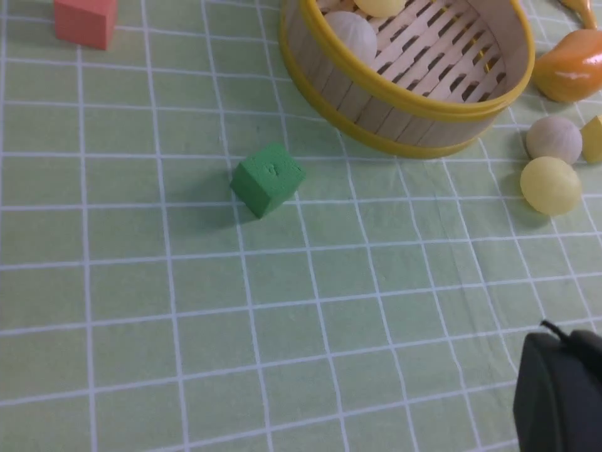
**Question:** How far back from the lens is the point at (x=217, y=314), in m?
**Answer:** roughly 0.369 m

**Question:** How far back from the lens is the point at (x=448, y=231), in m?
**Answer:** roughly 0.466 m

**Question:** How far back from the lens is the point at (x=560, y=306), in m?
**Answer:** roughly 0.468 m

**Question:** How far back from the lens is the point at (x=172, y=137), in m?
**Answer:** roughly 0.421 m

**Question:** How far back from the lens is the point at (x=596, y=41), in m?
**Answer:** roughly 0.561 m

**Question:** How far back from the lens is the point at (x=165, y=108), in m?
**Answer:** roughly 0.430 m

